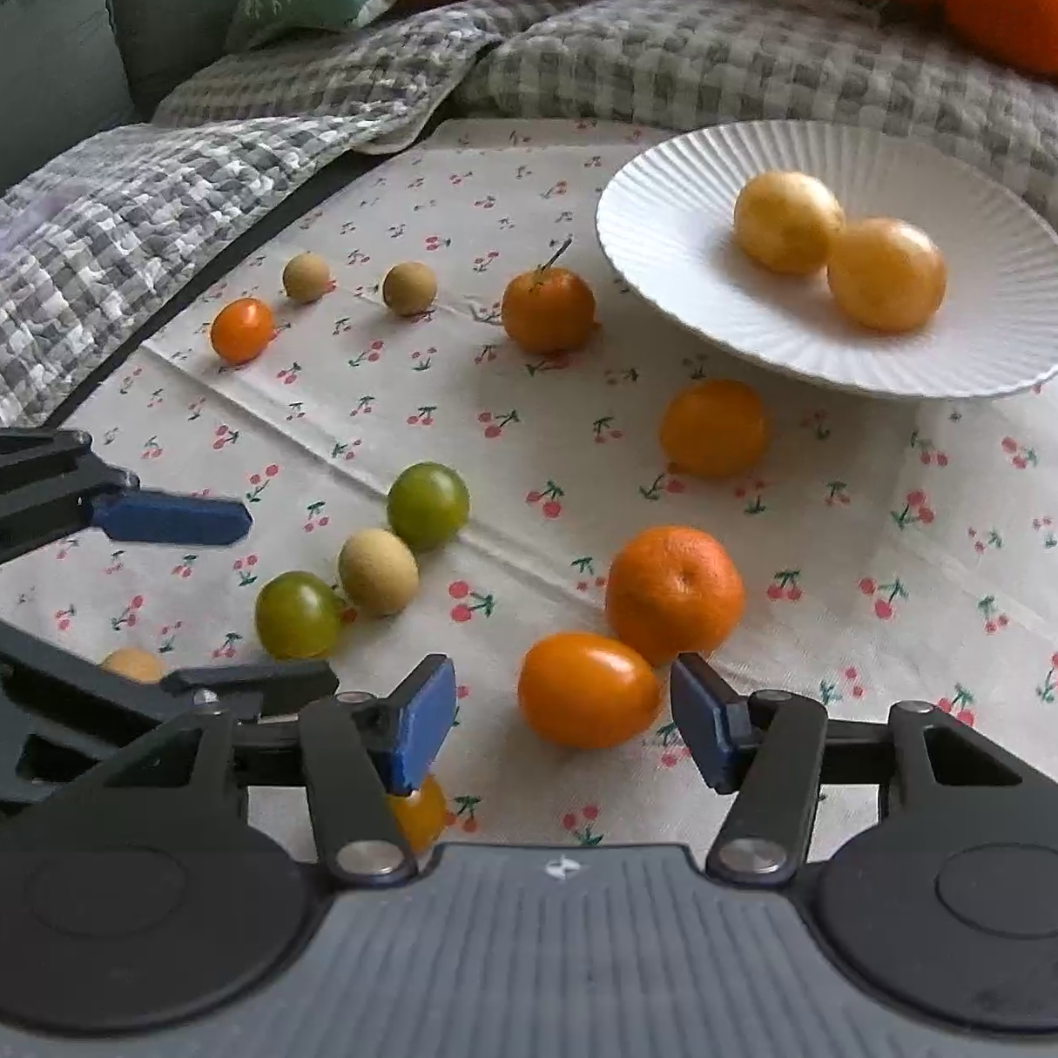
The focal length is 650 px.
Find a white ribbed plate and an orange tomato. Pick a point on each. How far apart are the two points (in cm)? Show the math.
White ribbed plate: pixel (1007, 325), depth ≈ 20.3 cm
Orange tomato: pixel (587, 690), depth ≈ 15.6 cm
Gap in the image plane ≈ 20.8 cm
Depth gap = 20.3 − 15.6 = 4.7 cm
Total distance = √(gap in the image plane² + depth gap²) = √(20.8² + 4.7²) = 21.3 cm
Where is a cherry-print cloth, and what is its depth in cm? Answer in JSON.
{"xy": [1046, 564], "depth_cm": 18.2}
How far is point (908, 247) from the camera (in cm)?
21.0
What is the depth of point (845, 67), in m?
0.300
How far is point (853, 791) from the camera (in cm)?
15.4
